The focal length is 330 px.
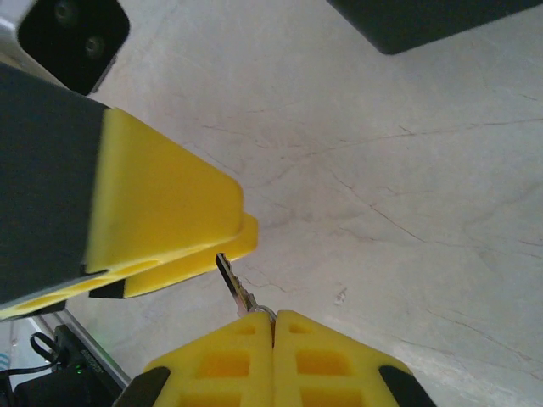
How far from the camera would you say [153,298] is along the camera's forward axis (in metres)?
0.30

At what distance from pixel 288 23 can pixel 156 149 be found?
0.553 feet

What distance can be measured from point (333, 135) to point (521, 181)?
0.09 m

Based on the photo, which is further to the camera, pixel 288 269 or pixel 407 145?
pixel 288 269

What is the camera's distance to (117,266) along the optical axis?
66mm

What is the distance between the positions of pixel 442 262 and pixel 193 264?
11.1 centimetres

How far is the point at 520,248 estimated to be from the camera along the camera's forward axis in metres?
0.13

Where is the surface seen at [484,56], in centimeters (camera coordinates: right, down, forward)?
(9.1, -6.3, 13.9)

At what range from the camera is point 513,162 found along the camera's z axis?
13.3cm

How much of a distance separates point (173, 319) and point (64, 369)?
0.18 metres

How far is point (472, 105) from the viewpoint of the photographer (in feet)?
0.47

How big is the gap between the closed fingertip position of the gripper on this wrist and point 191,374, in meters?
0.03

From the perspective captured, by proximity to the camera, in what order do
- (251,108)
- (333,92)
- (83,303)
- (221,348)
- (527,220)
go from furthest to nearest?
(83,303), (251,108), (333,92), (527,220), (221,348)

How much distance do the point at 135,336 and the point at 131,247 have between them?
29.4cm

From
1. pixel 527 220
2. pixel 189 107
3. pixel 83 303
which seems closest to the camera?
pixel 527 220

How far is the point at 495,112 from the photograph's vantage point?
0.14 m

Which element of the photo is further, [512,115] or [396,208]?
[396,208]

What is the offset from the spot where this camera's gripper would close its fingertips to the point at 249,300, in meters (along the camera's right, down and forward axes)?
(-0.007, -0.005, 0.011)

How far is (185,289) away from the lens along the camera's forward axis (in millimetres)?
267

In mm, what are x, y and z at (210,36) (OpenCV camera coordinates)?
(-43, -127, 249)

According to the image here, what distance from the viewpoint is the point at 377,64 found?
16.8cm

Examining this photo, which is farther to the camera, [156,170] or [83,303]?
[83,303]

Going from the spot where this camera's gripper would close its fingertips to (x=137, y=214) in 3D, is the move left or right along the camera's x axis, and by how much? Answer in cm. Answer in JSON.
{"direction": "left", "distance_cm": 2.8}

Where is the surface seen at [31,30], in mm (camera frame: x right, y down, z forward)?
(-80, -59, 112)

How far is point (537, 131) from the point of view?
0.13 m

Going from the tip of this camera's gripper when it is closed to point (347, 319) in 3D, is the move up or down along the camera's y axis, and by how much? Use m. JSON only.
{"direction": "down", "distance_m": 0.027}

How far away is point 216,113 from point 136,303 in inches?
7.75
